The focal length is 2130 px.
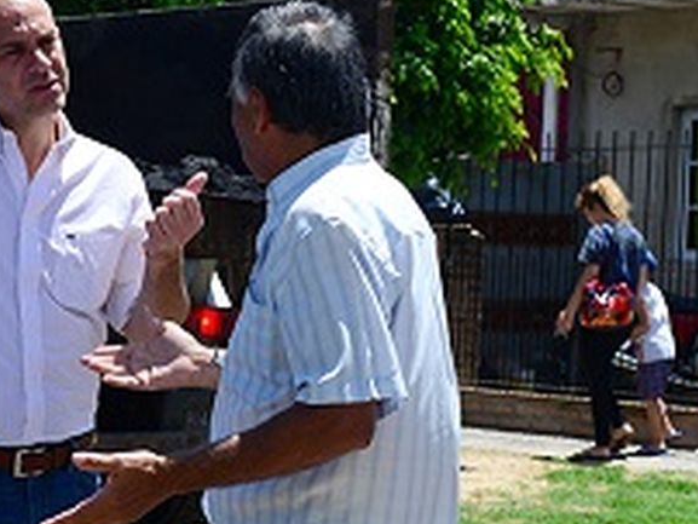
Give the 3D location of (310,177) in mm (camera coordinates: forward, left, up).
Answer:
(3596, 65, 142)

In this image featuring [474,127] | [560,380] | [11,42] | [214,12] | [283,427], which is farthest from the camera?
[560,380]

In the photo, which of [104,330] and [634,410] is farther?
[634,410]

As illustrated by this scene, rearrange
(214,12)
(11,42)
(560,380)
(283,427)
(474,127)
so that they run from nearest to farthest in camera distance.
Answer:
(283,427) → (11,42) → (214,12) → (474,127) → (560,380)

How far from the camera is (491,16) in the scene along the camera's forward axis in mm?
14420

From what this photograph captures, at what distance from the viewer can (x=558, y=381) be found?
1739cm

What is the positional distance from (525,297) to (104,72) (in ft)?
29.4

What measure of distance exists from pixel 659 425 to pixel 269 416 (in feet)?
35.9

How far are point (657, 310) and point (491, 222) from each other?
3989 millimetres

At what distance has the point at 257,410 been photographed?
140 inches

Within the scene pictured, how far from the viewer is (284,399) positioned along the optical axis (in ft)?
11.5

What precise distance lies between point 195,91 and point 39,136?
446cm

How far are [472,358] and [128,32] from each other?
24.9 ft

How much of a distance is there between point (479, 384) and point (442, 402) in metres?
12.9

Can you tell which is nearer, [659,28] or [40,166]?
[40,166]

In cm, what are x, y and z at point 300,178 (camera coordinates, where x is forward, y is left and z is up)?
(360, 8, 14)

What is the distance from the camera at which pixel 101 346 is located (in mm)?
4433

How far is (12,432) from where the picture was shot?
418cm

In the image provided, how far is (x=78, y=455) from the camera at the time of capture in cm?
366

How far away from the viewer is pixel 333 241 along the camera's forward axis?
346 centimetres

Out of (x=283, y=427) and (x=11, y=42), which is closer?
(x=283, y=427)

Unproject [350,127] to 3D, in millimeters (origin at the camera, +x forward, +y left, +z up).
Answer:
(3638, -1, 227)

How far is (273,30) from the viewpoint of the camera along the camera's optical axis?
360 cm
